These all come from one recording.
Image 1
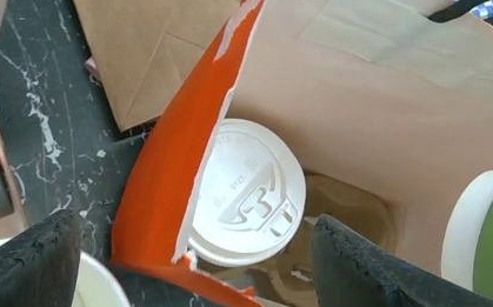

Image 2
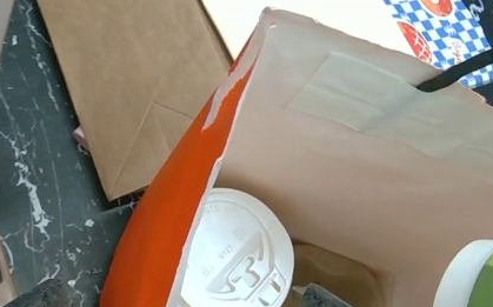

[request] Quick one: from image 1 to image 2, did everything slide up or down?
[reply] down
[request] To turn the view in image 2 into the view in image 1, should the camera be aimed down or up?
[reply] down
